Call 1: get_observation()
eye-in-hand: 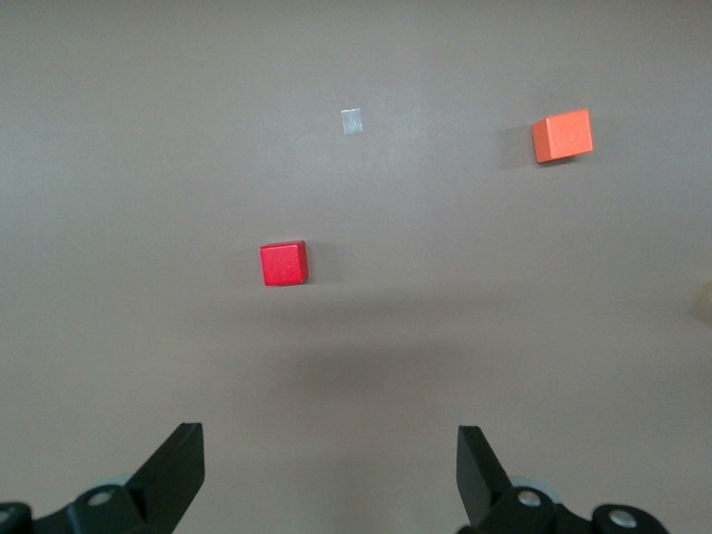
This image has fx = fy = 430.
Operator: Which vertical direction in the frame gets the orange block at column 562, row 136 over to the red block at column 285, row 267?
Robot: down
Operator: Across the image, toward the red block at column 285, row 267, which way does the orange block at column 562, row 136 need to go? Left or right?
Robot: left
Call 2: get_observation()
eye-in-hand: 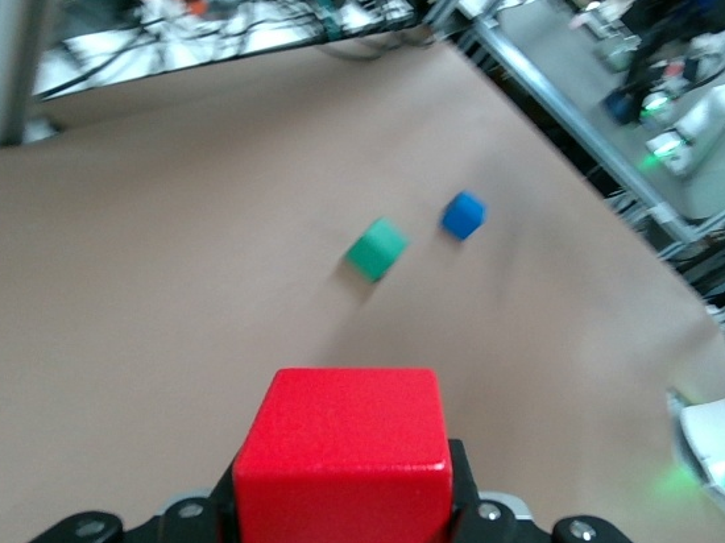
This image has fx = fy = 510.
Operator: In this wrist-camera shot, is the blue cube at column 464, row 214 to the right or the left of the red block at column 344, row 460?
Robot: right
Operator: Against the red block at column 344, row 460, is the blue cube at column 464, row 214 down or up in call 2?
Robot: up
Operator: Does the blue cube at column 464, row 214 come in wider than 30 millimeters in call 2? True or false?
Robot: true
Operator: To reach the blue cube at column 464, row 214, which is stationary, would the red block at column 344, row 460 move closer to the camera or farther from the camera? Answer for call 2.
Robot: farther
